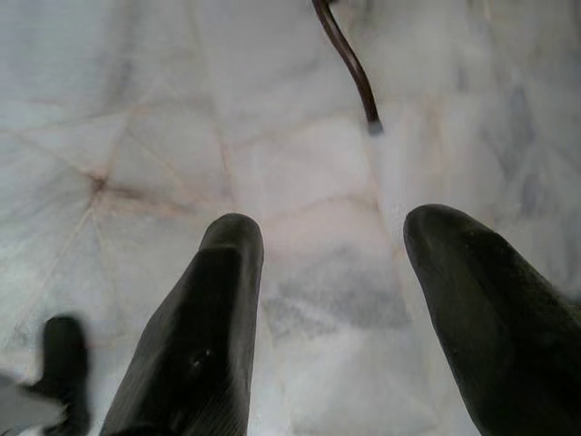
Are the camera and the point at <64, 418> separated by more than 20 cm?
Yep
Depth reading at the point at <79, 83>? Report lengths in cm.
63.0 cm
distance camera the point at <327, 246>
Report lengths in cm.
66.0 cm
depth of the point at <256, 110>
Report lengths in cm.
66.9 cm
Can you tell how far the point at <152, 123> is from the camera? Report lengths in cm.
64.0 cm
